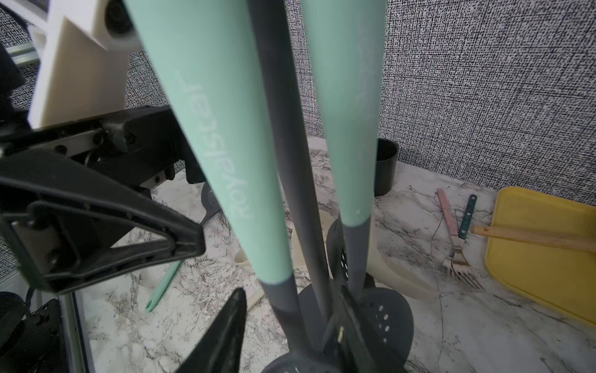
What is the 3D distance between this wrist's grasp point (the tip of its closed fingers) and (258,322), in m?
0.32

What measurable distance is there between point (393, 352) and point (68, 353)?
0.55 metres

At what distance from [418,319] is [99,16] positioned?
0.44 m

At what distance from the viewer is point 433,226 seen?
1.370ft

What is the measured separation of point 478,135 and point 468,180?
10.6 centimetres

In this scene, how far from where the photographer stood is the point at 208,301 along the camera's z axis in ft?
1.30

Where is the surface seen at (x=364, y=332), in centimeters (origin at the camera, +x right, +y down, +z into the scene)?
(2.4, 4.5, 6.6)

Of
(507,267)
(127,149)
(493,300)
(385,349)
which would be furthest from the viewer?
(507,267)

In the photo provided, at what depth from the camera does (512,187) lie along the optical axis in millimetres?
425

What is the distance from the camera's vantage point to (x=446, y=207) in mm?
433

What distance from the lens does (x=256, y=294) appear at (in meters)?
0.39

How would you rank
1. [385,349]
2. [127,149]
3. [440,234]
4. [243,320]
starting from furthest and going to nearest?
[440,234]
[127,149]
[243,320]
[385,349]

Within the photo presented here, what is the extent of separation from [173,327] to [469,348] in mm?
462

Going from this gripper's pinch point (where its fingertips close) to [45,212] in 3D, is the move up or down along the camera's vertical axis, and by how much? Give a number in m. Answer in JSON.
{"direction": "up", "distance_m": 0.038}

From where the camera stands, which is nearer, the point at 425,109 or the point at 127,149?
the point at 127,149

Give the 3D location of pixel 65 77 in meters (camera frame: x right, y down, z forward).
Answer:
(-0.106, -0.046, 0.098)

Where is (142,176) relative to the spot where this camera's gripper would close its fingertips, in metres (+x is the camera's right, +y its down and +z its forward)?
(-0.105, -0.054, 0.051)

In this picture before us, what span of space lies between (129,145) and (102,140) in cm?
1.5

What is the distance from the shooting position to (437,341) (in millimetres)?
293

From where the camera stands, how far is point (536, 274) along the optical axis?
0.32 metres

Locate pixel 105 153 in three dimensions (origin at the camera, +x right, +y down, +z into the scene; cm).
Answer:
(-11.2, -1.5, 12.6)

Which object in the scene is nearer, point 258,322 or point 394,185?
point 258,322

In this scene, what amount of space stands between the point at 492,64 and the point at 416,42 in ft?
0.45

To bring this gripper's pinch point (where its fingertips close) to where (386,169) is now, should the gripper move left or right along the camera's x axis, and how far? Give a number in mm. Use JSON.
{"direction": "right", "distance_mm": 204}

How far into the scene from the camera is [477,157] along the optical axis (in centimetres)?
45.9

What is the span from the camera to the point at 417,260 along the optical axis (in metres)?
0.38

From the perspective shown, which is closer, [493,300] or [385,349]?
[385,349]
